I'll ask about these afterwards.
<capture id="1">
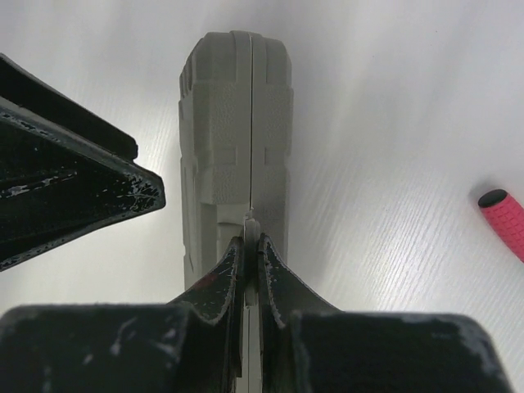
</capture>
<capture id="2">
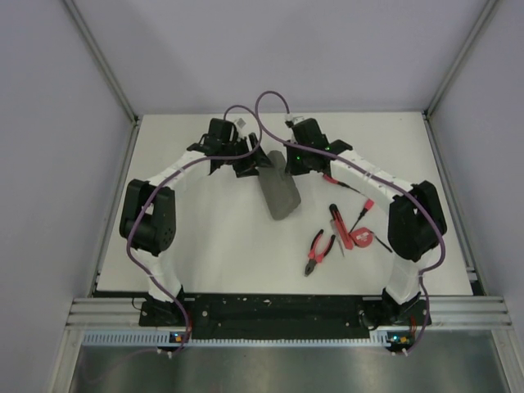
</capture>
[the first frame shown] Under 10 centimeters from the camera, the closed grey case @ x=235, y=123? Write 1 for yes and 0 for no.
0

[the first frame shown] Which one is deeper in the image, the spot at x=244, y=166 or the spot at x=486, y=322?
the spot at x=486, y=322

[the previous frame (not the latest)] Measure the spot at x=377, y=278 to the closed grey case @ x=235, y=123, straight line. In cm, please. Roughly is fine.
around 18 centimeters

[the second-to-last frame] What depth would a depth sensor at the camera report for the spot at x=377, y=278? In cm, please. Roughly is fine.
around 26 centimeters

